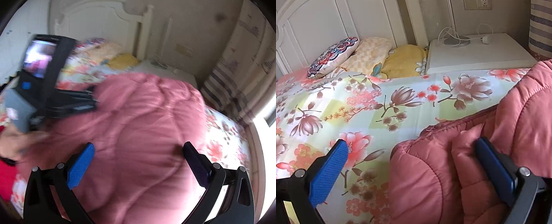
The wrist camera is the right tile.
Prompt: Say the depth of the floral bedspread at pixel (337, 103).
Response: 11.7 in

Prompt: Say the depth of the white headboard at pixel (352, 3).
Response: 29.4 in

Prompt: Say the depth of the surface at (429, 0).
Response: 28.9 in

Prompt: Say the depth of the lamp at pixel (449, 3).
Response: 27.0 in

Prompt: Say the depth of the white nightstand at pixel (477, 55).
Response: 25.1 in

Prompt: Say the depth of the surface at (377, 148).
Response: 8.8 in

